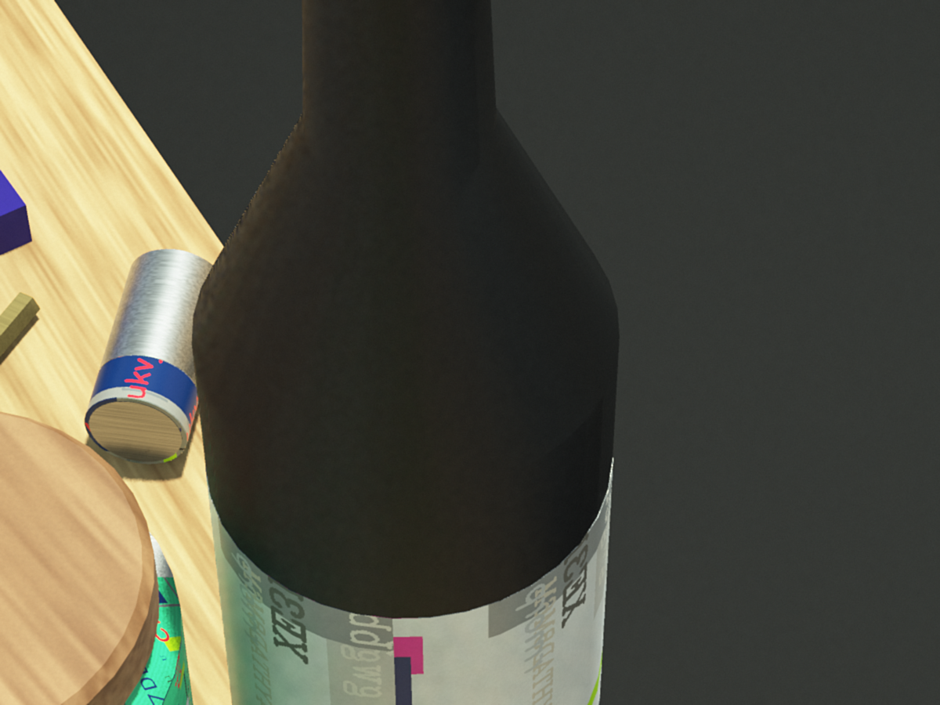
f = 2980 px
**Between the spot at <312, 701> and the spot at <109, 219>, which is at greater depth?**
the spot at <109, 219>

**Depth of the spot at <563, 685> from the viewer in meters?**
0.573 m

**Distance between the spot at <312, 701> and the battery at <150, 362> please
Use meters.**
0.190 m

